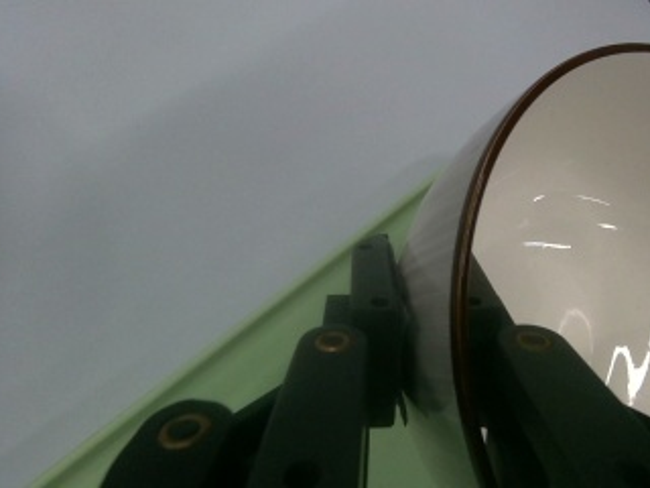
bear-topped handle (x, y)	bear-topped handle not found
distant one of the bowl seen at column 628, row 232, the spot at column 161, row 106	the spot at column 161, row 106
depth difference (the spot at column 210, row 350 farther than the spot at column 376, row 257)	2.2 in
